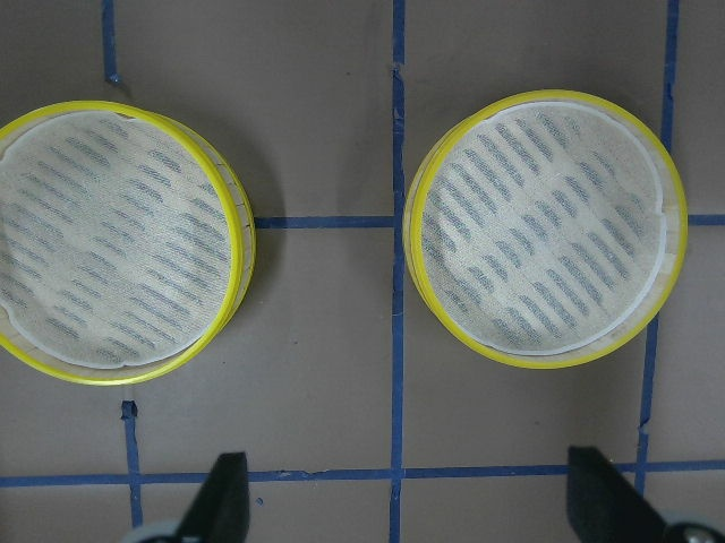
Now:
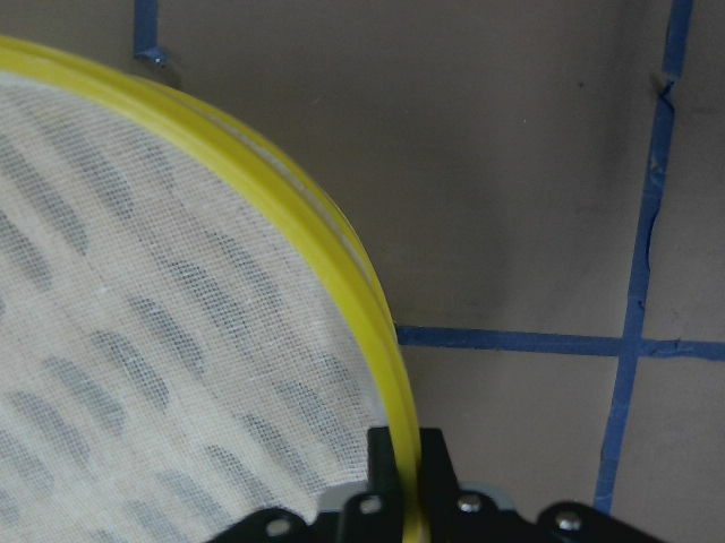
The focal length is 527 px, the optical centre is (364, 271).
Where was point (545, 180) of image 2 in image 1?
[335, 128]
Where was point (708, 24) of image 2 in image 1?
[416, 33]
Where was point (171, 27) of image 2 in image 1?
[123, 62]
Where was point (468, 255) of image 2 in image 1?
[297, 173]
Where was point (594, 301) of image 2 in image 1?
[373, 195]
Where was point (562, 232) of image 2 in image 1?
[349, 157]
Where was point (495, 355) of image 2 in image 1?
[320, 231]
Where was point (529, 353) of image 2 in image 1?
[340, 228]
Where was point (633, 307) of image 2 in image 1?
[397, 197]
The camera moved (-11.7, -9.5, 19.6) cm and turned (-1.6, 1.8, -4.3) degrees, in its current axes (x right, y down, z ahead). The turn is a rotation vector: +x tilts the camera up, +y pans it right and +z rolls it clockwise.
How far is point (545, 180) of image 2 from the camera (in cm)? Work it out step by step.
Match in image 1: (335, 128)
Lens distortion: small
With the camera's turn undone = (335, 128) rotated by (1.6, -1.8, 4.3) degrees = (330, 109)
Disparity in x = 330 - 545 = -215 px
Pixels from centre = 330 - 364 = -34 px
Depth = (focal length · move right - pixels from centre · move ahead) / disparity = (527 · (-11.7) - (-34) · 19.6) / (-215) = (-6165.9 - (-666.4)) / (-215) = -5499.5 / (-215) = 25.6 cm
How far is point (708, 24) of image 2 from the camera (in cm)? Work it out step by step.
Match in image 1: (416, 33)
Lens distortion: small
With the camera's turn undone = (416, 33) rotated by (1.6, -1.8, 4.3) degrees = (418, 20)
Disparity in x = 418 - 708 = -290 px
Pixels from centre = 418 - 364 = 54 px
Depth = (focal length · move right - pixels from centre · move ahead) / disparity = (527 · (-11.7) - 54 · 19.6) / (-290) = (-6165.9 - 1058.4) / (-290) = -7224.3 / (-290) = 24.9 cm
